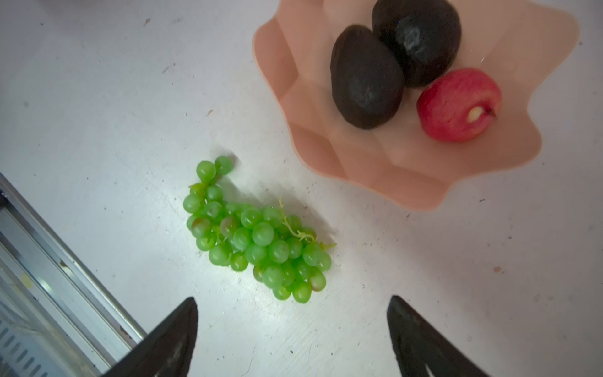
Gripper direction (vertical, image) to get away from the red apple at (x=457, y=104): down.
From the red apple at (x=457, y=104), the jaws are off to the left as seen in the photo.
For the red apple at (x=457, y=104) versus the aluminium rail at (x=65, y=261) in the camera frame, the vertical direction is up.
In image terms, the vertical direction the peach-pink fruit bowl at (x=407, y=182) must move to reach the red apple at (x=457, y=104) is up.
